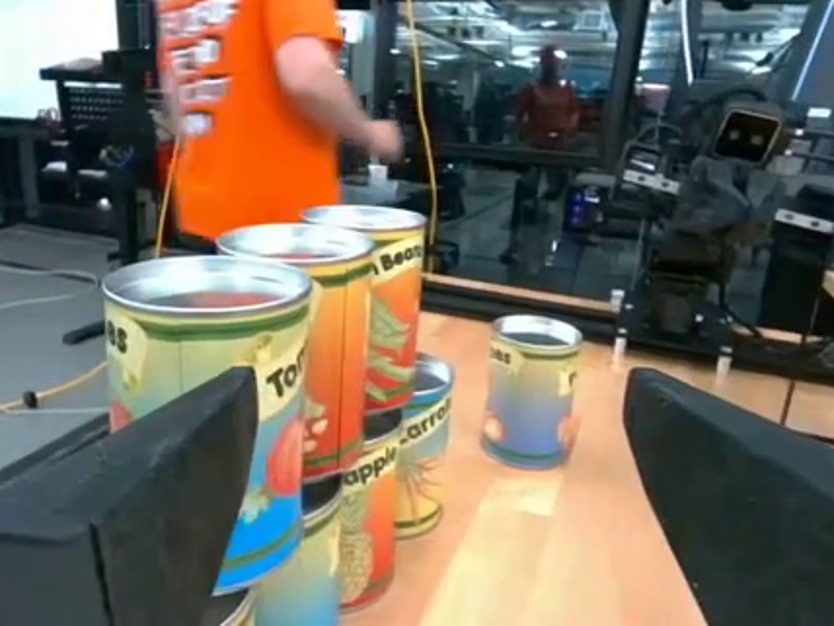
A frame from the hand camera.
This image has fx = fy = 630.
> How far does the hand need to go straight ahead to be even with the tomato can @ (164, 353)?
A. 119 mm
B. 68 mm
B. 68 mm
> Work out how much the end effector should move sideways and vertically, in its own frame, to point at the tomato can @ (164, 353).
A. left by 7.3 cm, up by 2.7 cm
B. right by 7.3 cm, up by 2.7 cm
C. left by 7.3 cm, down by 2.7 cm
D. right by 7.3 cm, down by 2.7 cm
C. left by 7.3 cm, down by 2.7 cm
